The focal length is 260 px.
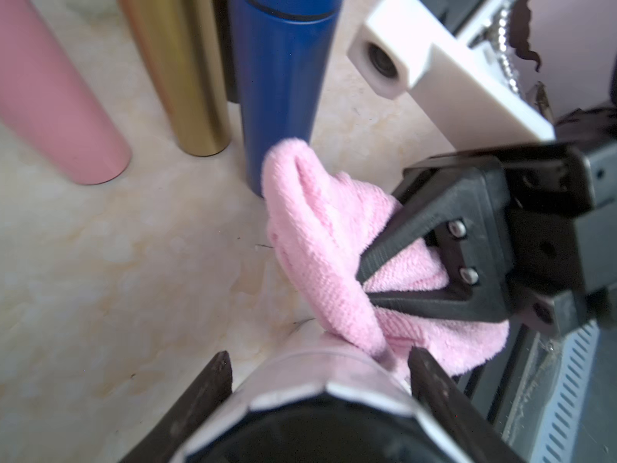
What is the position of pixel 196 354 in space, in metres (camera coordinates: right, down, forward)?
(-0.100, 0.103, 0.238)

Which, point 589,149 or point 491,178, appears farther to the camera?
point 491,178

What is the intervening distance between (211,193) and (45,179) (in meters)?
0.157

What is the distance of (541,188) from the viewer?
94mm

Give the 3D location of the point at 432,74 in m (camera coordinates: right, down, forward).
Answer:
(0.055, -0.065, 0.110)

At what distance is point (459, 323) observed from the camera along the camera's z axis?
4.80 inches

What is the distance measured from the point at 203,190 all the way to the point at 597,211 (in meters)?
0.299

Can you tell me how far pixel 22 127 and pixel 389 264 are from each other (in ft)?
0.918

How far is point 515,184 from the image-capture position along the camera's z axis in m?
0.103

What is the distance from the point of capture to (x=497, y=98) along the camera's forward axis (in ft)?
0.324

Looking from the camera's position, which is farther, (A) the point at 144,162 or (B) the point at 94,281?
(A) the point at 144,162

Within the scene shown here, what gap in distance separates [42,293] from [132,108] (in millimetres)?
203

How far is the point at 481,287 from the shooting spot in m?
0.110

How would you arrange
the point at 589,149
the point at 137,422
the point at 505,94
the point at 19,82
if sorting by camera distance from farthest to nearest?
the point at 137,422
the point at 19,82
the point at 505,94
the point at 589,149

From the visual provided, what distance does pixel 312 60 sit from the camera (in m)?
0.149

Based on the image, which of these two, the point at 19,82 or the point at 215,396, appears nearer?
the point at 215,396

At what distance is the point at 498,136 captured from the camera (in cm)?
11.1

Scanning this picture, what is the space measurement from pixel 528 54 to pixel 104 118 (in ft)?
2.295

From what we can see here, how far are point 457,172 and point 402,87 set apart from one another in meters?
0.042

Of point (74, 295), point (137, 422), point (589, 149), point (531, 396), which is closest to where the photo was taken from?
point (589, 149)

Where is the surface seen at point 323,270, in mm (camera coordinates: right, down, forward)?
(6, 13, 90)

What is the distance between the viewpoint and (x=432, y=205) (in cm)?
10.4

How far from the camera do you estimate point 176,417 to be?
66 millimetres
